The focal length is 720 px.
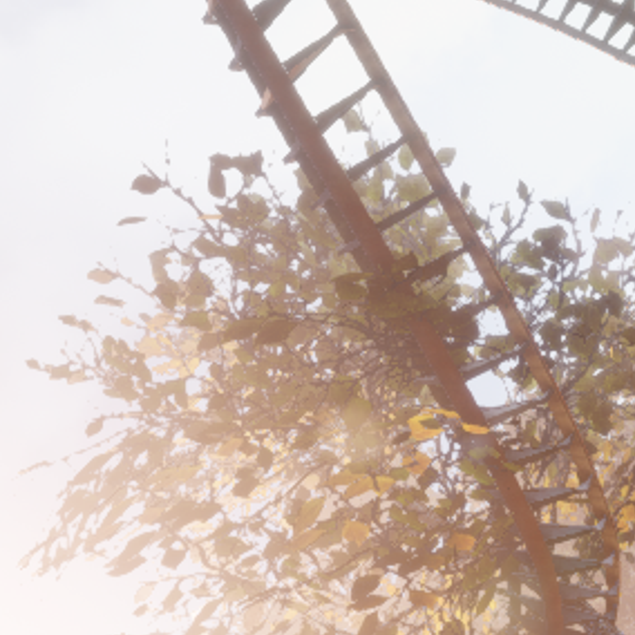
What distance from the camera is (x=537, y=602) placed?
1394 cm

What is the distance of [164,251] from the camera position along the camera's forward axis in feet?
58.3

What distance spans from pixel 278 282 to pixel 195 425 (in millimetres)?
4426

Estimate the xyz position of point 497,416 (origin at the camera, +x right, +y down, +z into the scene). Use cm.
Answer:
(296, 164, 1129)

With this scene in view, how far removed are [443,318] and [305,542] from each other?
153 inches

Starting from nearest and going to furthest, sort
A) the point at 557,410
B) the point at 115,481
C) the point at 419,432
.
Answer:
the point at 419,432 → the point at 557,410 → the point at 115,481

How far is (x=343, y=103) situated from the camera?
10.9 meters

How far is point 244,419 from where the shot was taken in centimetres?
1390

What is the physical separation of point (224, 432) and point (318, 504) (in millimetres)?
3017

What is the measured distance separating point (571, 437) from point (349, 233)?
5.08 metres

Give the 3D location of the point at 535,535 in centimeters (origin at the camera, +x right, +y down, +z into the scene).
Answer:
(380, 382, 1181)

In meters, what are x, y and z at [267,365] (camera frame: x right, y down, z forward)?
(-0.77, 0.87, 12.84)

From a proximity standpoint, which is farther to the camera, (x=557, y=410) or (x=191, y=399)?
(x=191, y=399)

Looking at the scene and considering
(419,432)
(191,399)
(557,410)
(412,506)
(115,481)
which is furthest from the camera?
(191,399)

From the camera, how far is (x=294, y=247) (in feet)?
58.1

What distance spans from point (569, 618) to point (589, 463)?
4090mm

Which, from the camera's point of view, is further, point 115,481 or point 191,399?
point 191,399

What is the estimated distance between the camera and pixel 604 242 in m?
16.1

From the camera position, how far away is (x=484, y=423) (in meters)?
10.5

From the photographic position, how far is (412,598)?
386 inches

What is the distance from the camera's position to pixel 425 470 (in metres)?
12.0

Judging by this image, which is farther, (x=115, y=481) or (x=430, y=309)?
(x=115, y=481)

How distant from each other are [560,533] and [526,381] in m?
2.85
